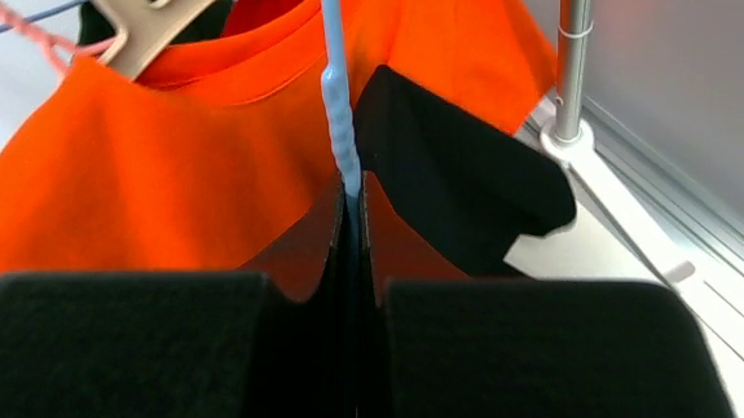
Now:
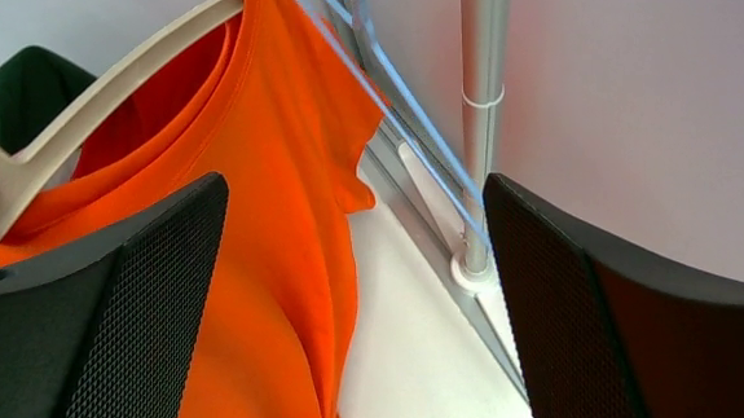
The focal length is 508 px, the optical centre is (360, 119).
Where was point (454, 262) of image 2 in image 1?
[544, 135]
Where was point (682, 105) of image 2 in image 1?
out of view
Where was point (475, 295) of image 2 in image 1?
[568, 164]
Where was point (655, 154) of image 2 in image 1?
out of view
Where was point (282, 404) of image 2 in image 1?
hidden
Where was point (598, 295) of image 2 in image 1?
on the gripper
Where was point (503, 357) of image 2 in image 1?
[607, 219]
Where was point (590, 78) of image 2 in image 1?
out of view
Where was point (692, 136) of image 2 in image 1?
out of view
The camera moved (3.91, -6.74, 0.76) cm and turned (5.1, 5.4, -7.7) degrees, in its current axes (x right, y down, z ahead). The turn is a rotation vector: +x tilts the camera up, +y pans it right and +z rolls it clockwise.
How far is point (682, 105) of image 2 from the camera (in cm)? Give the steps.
Same point in image 1: out of view, so can't triangulate
Estimated depth ≈ 25.4 cm
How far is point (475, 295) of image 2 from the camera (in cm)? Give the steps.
Same point in image 1: (568, 164)
Lens distortion: small
Corrected for the turn = (568, 164) rotated by (-5.1, -5.4, 7.7) degrees = (506, 232)
Parallax in y = 232 − 295 = -63 px
Pixels from centre = 232 − 119 = 113 px
Depth = (focal length × move down − pixels from centre × move ahead) ÷ parallax = (508 × (-6.74) − 113 × 0.76) ÷ (-63) = (-3423.92 − 85.88) ÷ (-63) = -3509.8 ÷ (-63) = 55.7 cm
